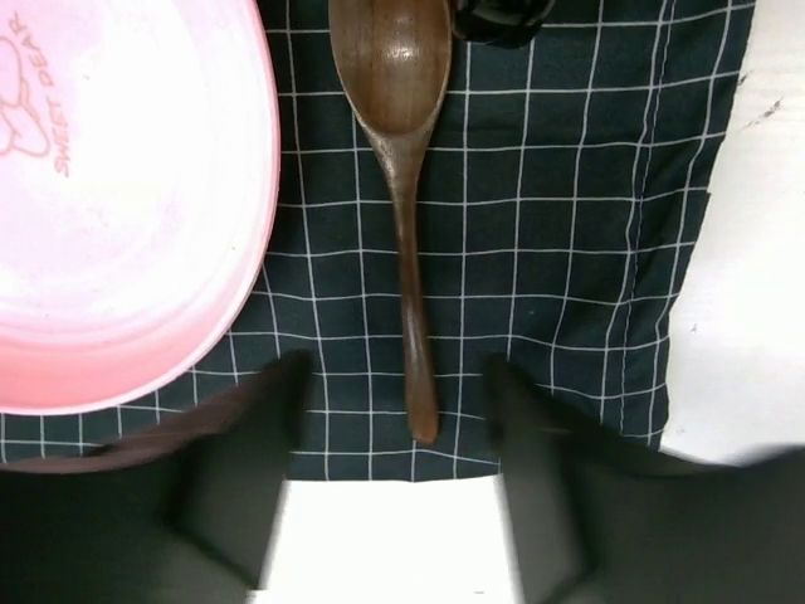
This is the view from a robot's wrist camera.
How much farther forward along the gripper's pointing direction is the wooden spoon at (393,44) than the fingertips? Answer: 5.5 centimetres
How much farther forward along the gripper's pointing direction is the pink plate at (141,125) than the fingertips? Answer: 5.3 centimetres
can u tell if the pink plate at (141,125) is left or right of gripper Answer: Left
